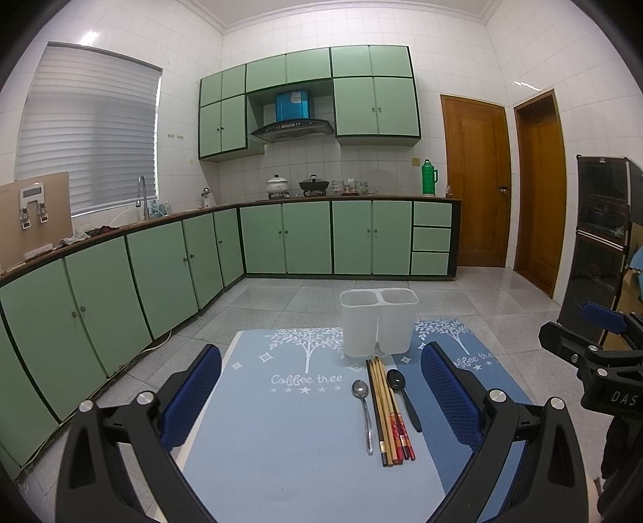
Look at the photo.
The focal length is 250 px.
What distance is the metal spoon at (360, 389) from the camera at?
38.9 cm
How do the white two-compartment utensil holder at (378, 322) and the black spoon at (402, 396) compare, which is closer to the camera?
the black spoon
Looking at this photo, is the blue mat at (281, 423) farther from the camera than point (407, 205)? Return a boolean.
false
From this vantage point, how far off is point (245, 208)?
230.9 cm
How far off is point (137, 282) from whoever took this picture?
116.1 cm
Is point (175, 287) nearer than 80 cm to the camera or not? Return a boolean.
false
